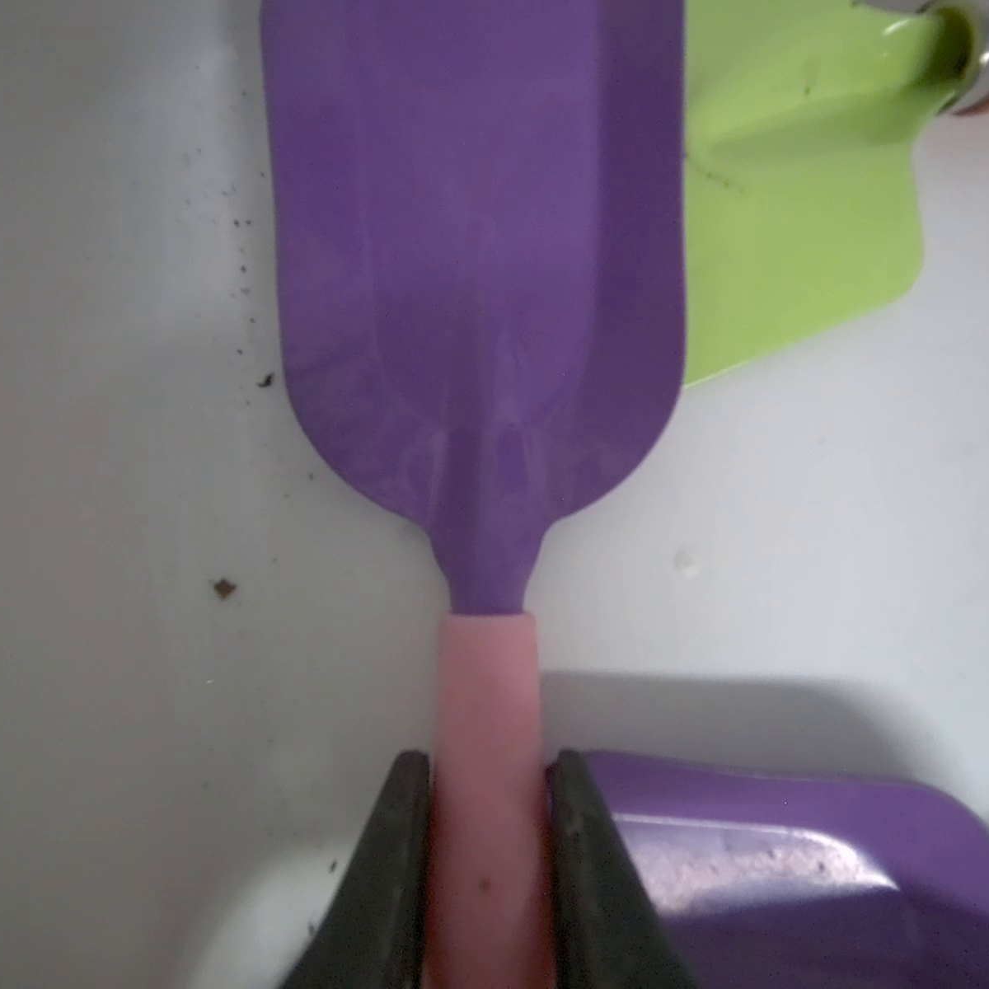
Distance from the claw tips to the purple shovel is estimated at 107 mm.
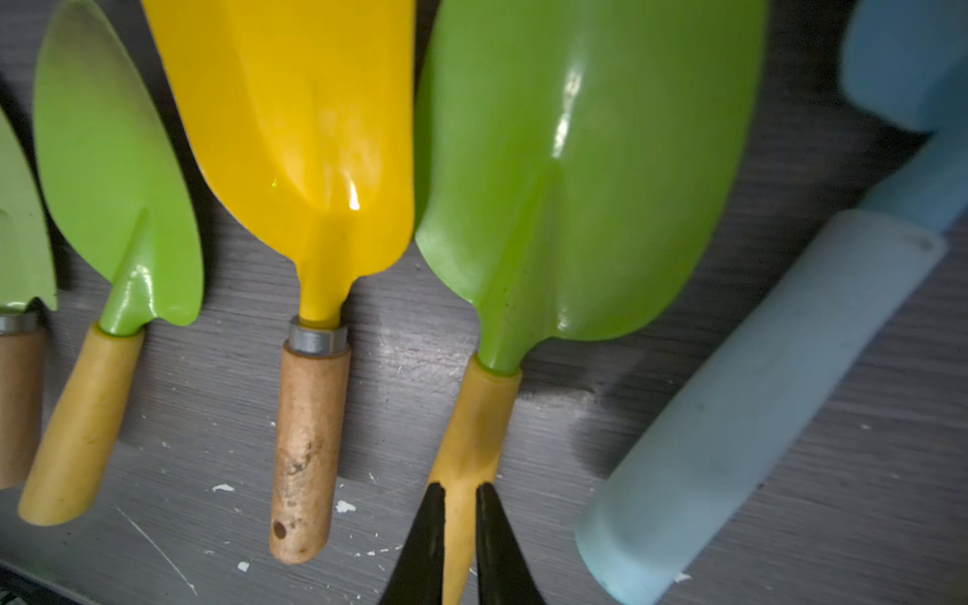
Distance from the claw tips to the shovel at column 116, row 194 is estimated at 155 mm.
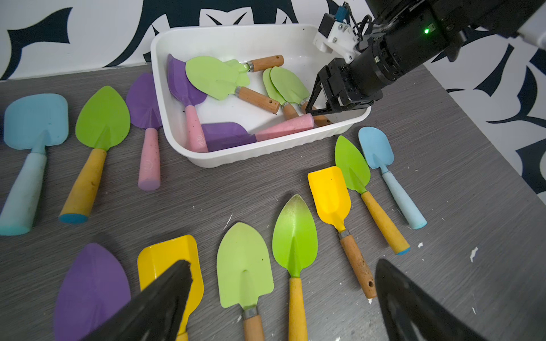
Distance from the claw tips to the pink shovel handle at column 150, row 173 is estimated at 244 mm.
